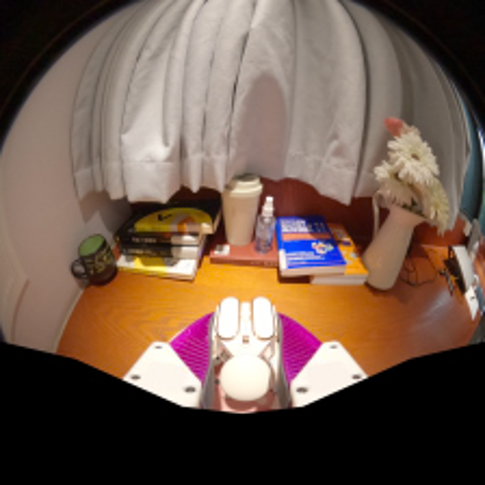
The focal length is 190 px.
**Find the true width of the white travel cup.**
about 72 mm

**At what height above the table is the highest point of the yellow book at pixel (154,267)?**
about 30 mm

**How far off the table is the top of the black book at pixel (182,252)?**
about 59 mm

